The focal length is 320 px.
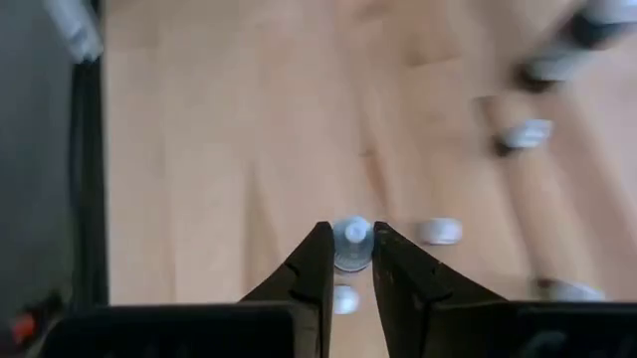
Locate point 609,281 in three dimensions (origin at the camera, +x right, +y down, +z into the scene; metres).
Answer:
(0.211, 0.074, 0.235)

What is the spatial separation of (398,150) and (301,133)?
0.081 metres

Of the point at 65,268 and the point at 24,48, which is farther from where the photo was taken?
the point at 24,48

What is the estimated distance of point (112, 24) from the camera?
1.000 feet

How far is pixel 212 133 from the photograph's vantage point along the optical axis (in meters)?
0.273

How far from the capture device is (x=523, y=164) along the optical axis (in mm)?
258

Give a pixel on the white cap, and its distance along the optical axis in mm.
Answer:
(350, 236), 99 mm

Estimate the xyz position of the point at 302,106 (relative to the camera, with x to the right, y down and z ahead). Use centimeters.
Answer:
(-1.7, -6.3, 27.6)

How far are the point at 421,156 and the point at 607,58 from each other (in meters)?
0.189

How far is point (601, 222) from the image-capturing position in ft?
0.805

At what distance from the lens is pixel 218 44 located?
0.294 metres

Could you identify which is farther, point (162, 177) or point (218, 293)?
point (162, 177)

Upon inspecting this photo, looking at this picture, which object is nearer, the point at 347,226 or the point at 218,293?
the point at 347,226

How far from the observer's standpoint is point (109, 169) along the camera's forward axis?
0.269 metres

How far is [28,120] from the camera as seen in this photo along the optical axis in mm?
284

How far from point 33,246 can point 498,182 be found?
0.374 meters

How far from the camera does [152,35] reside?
0.984 feet

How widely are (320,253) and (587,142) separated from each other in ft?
0.937
